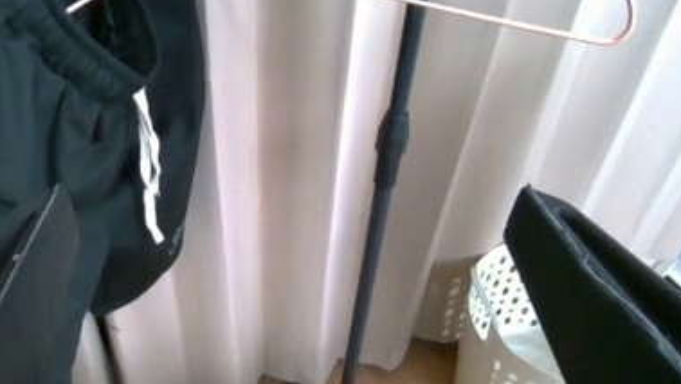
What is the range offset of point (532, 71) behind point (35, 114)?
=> 24.2 inches
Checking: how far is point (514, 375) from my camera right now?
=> 43.9 inches
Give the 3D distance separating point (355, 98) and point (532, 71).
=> 13.1 inches
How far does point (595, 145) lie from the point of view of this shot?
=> 48.1 inches
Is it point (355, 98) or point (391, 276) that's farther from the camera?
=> Point (391, 276)
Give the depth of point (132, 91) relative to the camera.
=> 18.6 inches
